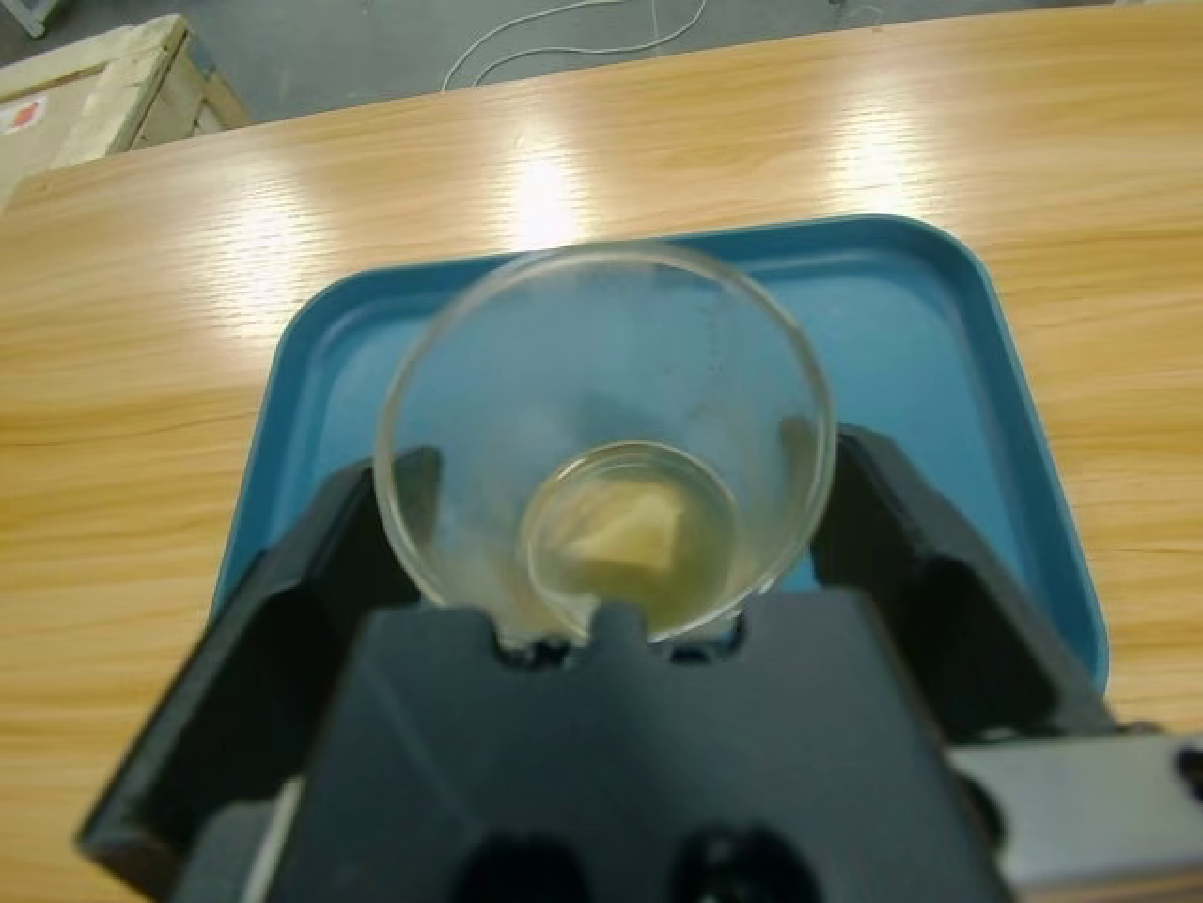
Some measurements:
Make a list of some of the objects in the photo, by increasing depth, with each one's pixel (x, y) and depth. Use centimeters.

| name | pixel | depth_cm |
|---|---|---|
| blue tray | [906, 328] | 18.2 |
| wooden crate | [151, 83] | 61.2 |

